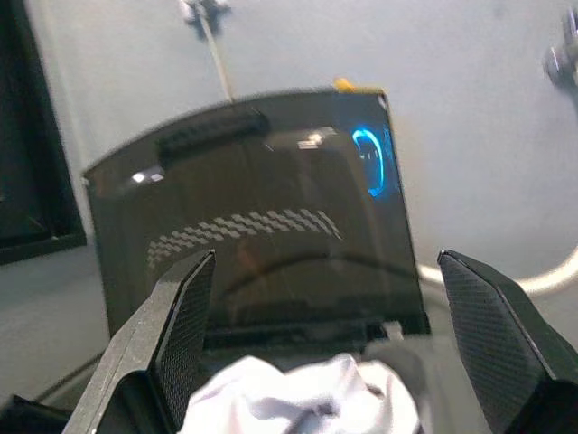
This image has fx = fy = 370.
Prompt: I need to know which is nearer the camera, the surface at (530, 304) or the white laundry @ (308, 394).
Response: The surface at (530, 304) is in front.

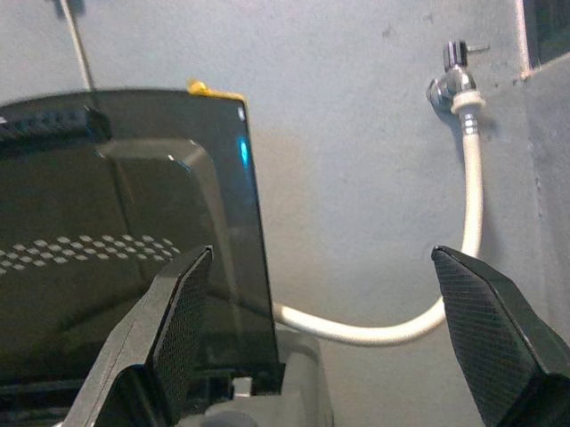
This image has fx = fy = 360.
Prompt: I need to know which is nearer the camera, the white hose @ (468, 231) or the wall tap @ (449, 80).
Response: The white hose is in front.

